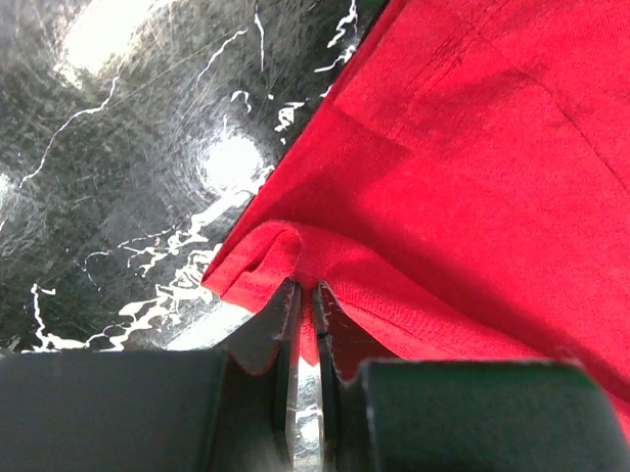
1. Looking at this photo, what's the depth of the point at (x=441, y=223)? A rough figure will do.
Around 18 cm.
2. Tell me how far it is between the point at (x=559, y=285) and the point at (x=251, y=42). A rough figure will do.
Around 18 cm.
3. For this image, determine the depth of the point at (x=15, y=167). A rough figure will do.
Around 16 cm.
